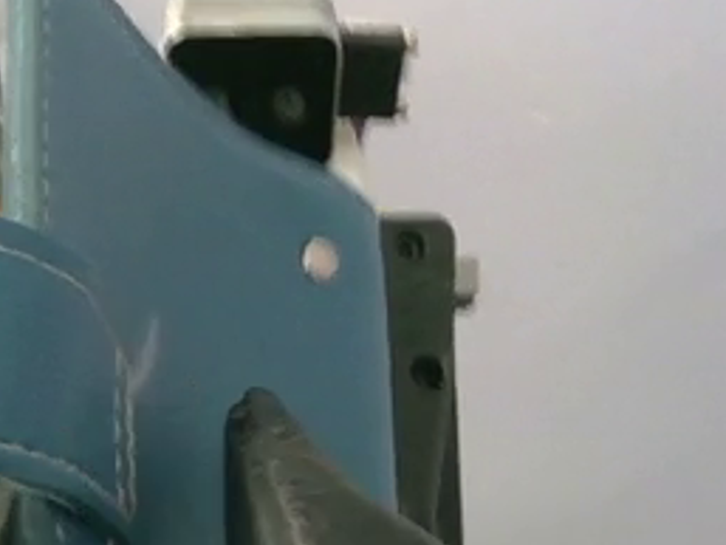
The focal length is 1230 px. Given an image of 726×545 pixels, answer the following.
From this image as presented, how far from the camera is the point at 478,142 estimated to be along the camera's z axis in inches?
25.71

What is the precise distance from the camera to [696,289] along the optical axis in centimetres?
66.0

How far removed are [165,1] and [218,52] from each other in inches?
15.62

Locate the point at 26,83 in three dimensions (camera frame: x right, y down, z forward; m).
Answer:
(-0.040, -0.023, 0.142)

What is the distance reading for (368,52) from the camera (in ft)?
0.953

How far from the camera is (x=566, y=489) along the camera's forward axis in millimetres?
731

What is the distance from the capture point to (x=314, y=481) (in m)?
0.109

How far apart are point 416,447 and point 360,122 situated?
9.4 centimetres

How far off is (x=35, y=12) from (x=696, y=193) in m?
0.532

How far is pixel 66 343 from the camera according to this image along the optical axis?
117 mm

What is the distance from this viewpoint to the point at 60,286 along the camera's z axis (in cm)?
11.7

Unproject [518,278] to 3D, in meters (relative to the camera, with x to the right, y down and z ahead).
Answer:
(0.080, 0.003, 0.681)

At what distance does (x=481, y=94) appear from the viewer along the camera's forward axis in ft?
2.104

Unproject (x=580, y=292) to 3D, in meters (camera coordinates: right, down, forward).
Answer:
(0.111, 0.010, 0.676)

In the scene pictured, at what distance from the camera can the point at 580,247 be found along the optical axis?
66.5 centimetres
